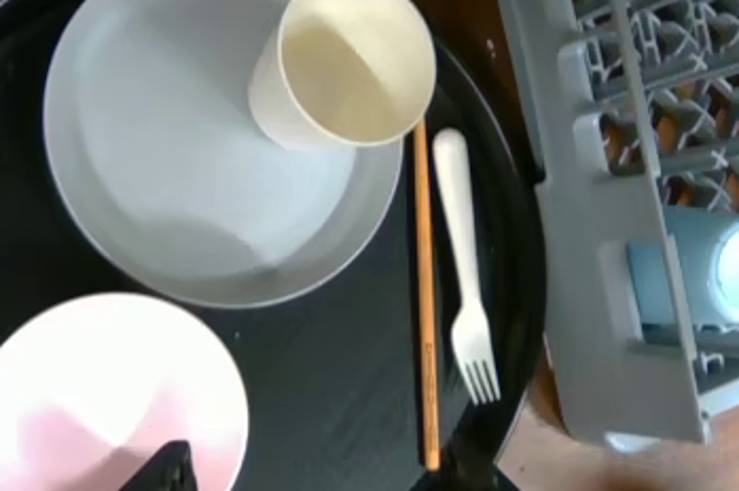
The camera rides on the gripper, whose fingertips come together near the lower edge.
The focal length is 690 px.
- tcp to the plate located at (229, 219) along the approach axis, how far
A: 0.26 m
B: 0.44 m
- A
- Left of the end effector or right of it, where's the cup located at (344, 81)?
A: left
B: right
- B
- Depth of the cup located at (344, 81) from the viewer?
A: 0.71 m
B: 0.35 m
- B
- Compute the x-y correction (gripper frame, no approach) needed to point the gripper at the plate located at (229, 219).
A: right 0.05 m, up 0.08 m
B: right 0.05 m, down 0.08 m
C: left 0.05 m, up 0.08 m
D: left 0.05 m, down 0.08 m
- D
